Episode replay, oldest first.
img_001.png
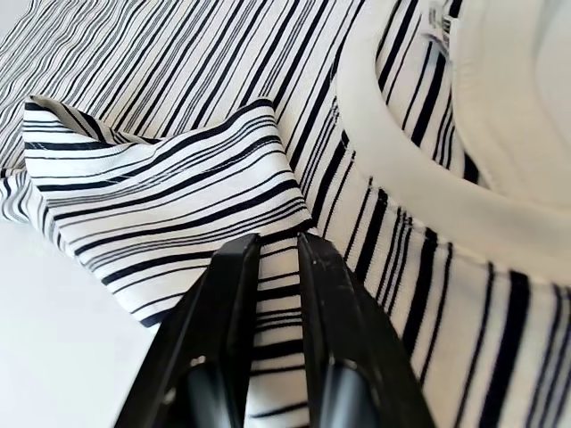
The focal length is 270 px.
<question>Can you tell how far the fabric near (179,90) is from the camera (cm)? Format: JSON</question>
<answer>{"answer_cm": 16.5}</answer>
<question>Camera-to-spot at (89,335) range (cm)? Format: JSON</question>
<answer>{"answer_cm": 12.2}</answer>
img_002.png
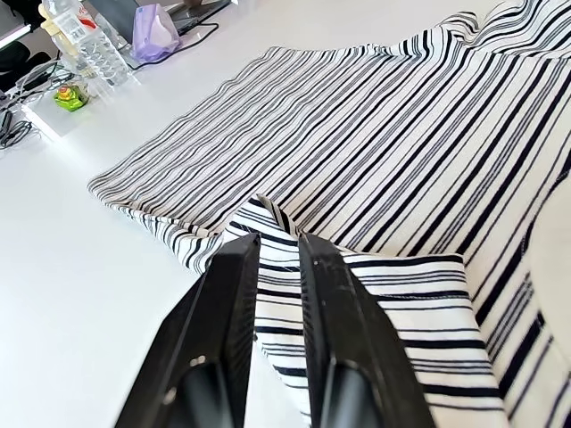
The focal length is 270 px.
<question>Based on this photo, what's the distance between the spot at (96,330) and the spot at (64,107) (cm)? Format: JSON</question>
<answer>{"answer_cm": 63.1}</answer>
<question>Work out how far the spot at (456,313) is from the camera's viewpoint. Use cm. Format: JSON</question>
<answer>{"answer_cm": 11.5}</answer>
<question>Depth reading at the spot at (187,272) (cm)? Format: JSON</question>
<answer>{"answer_cm": 19.4}</answer>
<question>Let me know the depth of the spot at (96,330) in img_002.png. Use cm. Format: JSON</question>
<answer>{"answer_cm": 18.6}</answer>
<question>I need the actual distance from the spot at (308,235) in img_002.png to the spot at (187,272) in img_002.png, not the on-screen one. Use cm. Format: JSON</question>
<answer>{"answer_cm": 13.4}</answer>
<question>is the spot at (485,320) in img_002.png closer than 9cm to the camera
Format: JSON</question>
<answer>{"answer": false}</answer>
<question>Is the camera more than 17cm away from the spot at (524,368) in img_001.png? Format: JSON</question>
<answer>{"answer": false}</answer>
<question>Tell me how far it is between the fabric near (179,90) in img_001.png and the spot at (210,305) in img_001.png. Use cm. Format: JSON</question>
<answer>{"answer_cm": 15.2}</answer>
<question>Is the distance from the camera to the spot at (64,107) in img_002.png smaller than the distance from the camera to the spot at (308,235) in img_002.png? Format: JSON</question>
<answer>{"answer": false}</answer>
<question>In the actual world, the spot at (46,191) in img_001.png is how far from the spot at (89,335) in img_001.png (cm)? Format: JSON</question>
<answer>{"answer_cm": 7.6}</answer>
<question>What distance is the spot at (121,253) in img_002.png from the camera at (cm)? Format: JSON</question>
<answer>{"answer_cm": 22.9}</answer>
